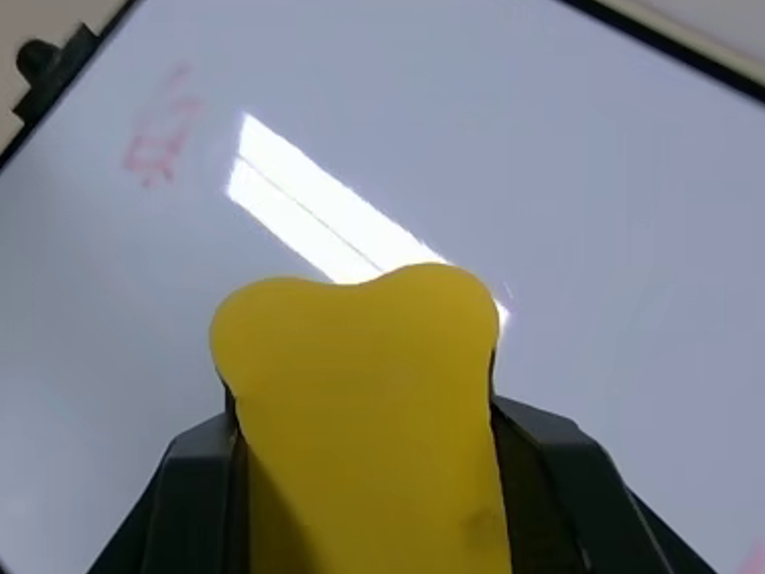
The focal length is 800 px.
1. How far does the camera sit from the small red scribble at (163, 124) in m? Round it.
0.21
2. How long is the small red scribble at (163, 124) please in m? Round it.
0.03
